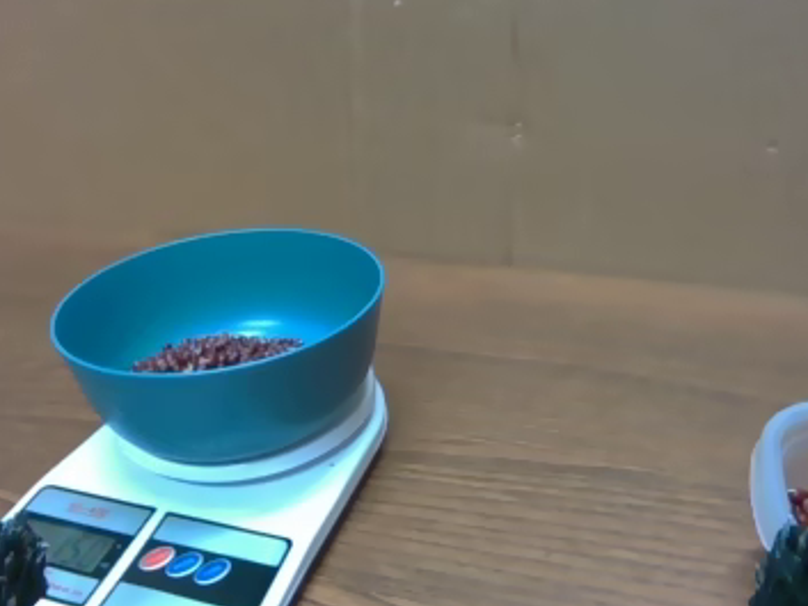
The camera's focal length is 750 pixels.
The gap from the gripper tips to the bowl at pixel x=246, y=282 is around 0.381 m.
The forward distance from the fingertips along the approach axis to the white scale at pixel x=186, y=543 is 0.184 m.
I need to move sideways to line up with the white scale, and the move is 0.100 m left.
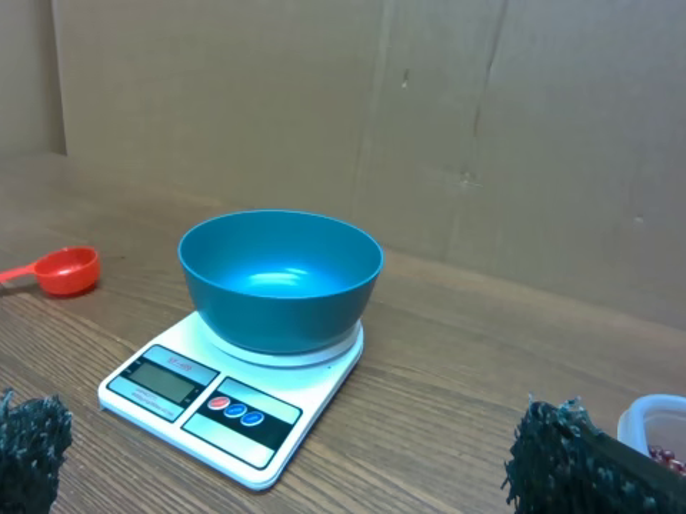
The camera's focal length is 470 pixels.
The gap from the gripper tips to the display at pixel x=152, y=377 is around 0.284 m.
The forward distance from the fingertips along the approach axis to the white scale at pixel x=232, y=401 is 0.187 m.
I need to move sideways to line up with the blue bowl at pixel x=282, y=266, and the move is 0.016 m left.
